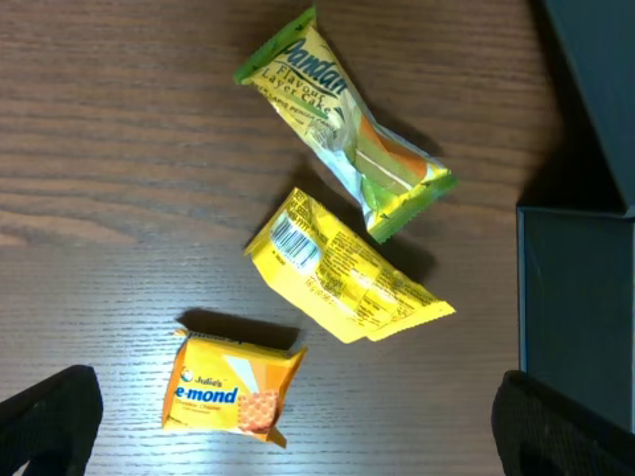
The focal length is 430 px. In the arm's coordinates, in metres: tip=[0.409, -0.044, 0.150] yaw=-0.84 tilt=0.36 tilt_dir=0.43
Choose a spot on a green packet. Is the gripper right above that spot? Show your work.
Green packet: pixel (344, 126)
Where the gripper would land: (264, 272)
Error right in the picture ≈ 0.040 m
Error up in the picture ≈ 0.076 m
Picture right, in the arm's axes = (cos(yaw), sin(yaw)) = (cos(-0.84), sin(-0.84)) = (0.667, -0.745)
Picture up, in the arm's axes = (-sin(yaw), cos(yaw)) = (0.745, 0.667)
Move = error right · picture right + error up · picture up = 0.040 · (0.667, -0.745) + 0.076 · (0.745, 0.667) = (0.083, 0.021) m
Target = tip + move = (0.409, -0.044) + (0.083, 0.021) = (0.492, -0.023) m
Distance to move = √(0.083² + 0.021²) = 0.086 m
Lined up (within 0.02 m)? 0.086 ≥ 0.02, so no
